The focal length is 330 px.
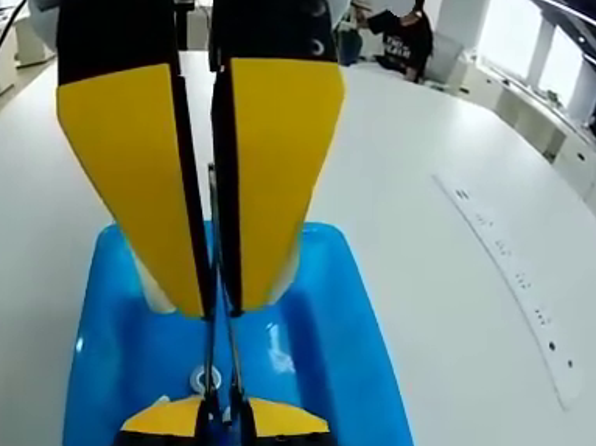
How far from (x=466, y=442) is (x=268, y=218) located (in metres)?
0.19

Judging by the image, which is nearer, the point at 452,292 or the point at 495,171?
the point at 452,292

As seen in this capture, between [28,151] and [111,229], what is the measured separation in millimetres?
238

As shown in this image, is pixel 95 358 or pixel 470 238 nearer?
pixel 95 358

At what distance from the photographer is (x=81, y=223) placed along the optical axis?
0.660 feet

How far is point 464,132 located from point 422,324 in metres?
0.49

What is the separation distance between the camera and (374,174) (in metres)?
0.34

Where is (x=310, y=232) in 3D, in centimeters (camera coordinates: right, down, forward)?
(0.7, 0.5, 17.2)

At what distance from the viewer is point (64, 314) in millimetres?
147

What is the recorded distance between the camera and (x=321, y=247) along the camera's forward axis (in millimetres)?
177

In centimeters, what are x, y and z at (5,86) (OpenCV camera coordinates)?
(-265.6, -144.3, 201.0)

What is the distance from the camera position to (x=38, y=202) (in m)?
0.20

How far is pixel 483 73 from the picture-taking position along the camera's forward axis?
2498 mm

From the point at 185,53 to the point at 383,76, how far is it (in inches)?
17.60

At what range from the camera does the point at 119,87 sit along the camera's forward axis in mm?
47

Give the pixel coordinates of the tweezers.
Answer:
[210,358]

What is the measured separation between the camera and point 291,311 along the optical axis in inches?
7.34

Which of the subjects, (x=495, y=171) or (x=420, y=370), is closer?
(x=420, y=370)
